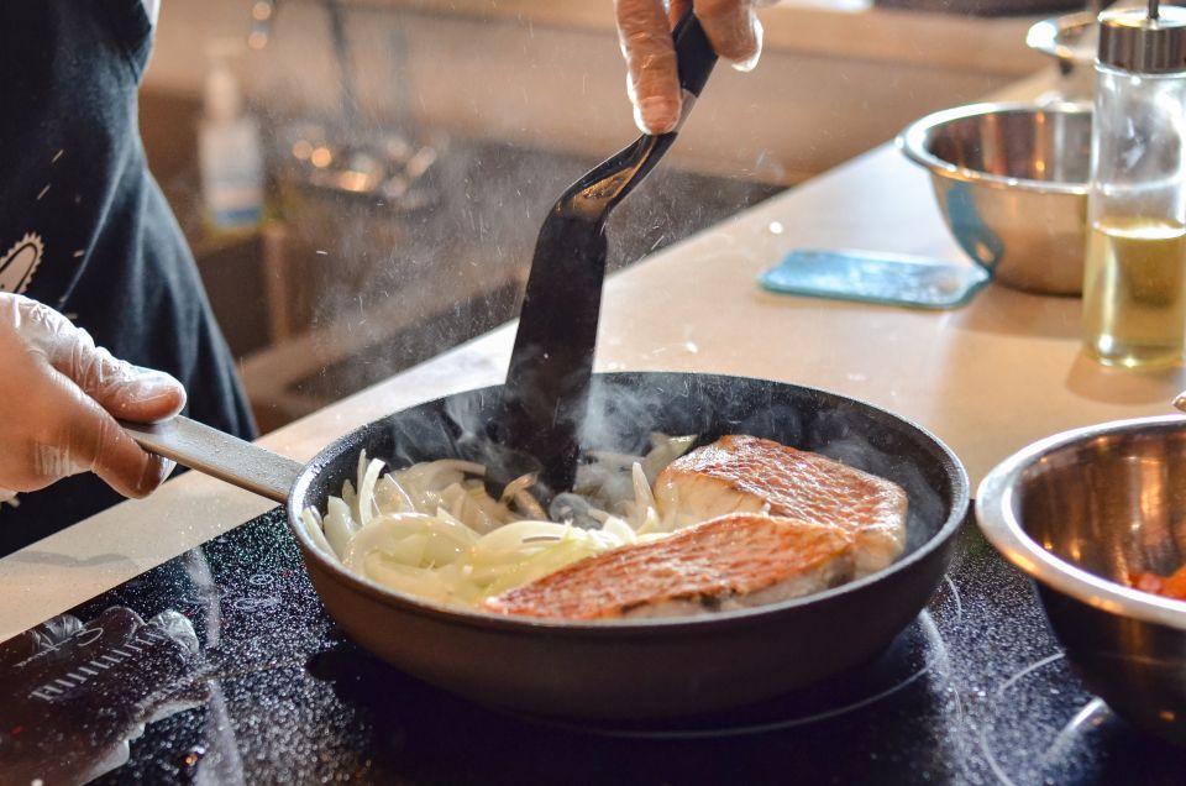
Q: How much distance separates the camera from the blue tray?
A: 50.9 inches
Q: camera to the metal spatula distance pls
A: 37.4 inches
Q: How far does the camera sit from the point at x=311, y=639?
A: 35.2 inches
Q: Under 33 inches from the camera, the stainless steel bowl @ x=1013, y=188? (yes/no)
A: no
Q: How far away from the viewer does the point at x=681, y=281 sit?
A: 51.7 inches
